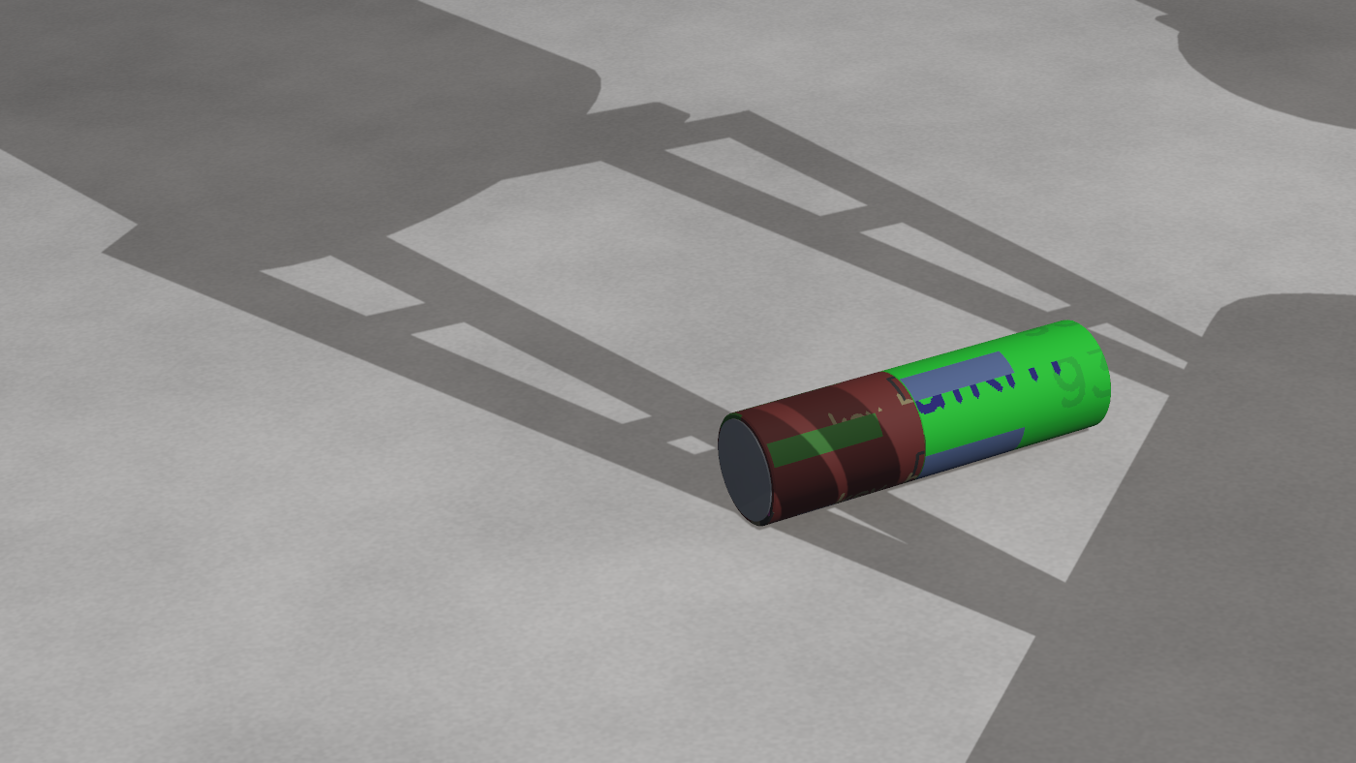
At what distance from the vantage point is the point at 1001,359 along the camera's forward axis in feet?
1.036

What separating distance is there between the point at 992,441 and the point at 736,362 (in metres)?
0.048

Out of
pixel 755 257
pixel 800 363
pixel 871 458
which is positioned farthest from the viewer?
pixel 755 257

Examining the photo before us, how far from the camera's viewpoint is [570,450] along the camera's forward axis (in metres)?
0.328

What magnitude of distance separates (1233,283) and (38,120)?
21.4cm

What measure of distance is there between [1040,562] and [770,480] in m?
0.033

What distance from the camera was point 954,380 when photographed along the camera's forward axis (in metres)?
0.312

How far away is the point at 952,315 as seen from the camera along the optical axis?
36.1 centimetres

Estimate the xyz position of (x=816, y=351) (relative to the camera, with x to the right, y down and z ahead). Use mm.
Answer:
(19, -4, 352)

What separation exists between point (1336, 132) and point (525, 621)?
194 millimetres

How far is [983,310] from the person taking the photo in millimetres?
362

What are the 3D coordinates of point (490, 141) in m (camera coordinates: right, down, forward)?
(-0.032, -0.041, 0.431)

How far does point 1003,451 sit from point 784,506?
1.31 inches

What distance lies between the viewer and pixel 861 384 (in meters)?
0.310

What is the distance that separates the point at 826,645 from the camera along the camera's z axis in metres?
0.284

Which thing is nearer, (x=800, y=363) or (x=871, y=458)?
(x=871, y=458)

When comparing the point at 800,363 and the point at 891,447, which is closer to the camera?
the point at 891,447

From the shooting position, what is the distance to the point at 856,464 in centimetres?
30.5

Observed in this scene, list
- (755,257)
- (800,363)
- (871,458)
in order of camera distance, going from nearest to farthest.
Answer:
(871,458) < (800,363) < (755,257)

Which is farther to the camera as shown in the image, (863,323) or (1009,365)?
(863,323)

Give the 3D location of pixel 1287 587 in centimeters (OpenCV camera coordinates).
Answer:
(7.0, 2.4, 29.1)

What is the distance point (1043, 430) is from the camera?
0.318 metres

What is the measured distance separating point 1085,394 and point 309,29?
0.730ft
